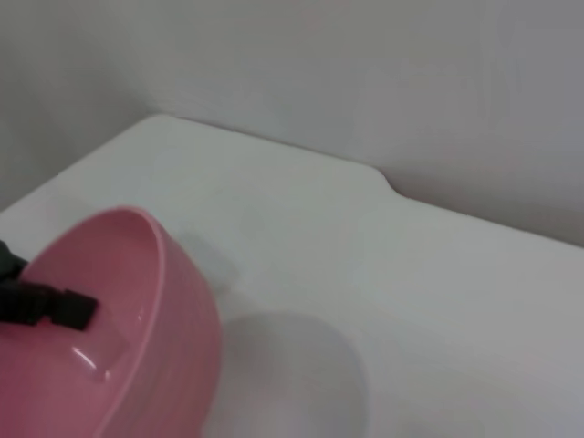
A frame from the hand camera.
Q1. Give me the depth of the point at (340, 328).
A1. 34.5 cm.

Q2. Find the distance between the point at (344, 270) and the camera.
A2. 38.4 cm.

Q3. Depth-wise, which is further back, the point at (474, 121) or the point at (88, 206)?
A3. The point at (88, 206).

Q4. Compute the depth of the point at (132, 42) in camera coordinates.
A4. 62.5 cm.

Q5. Say the depth of the point at (380, 401).
A5. 29.7 cm.

